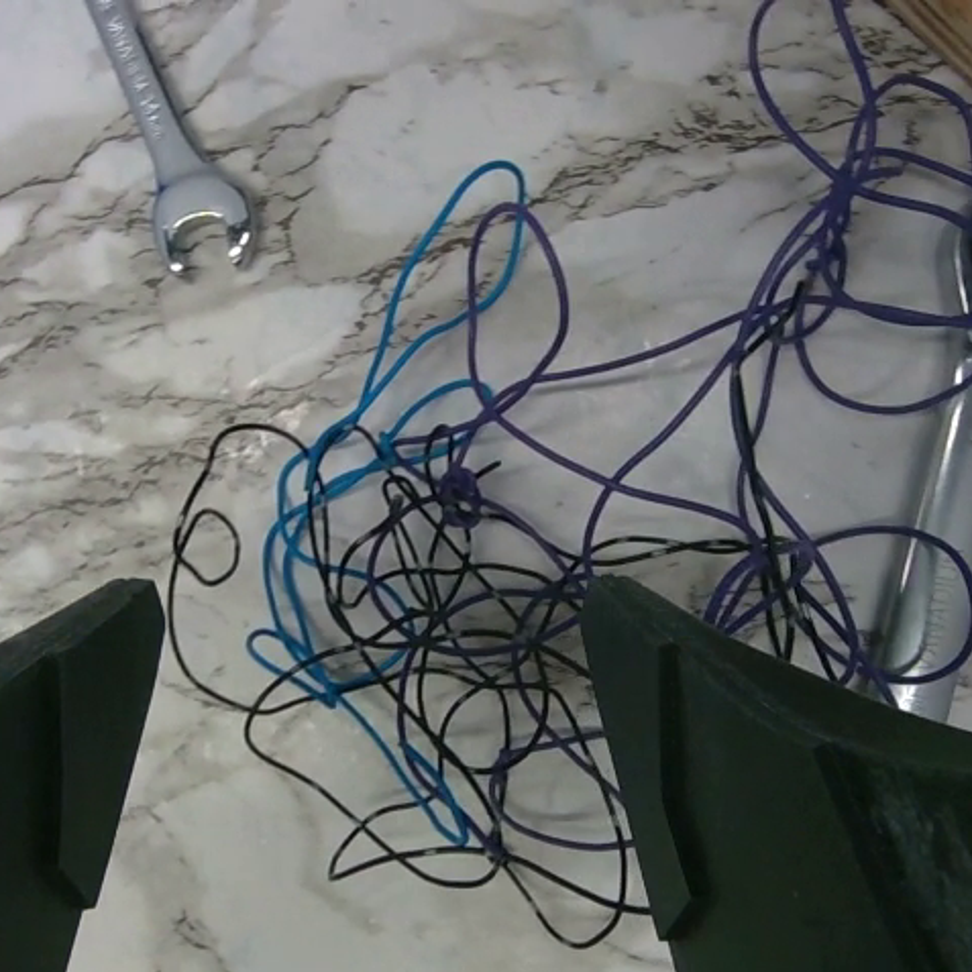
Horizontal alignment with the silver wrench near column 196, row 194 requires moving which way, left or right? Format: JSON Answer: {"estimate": "left"}
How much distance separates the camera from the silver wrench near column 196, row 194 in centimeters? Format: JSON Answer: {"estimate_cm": 21.6}
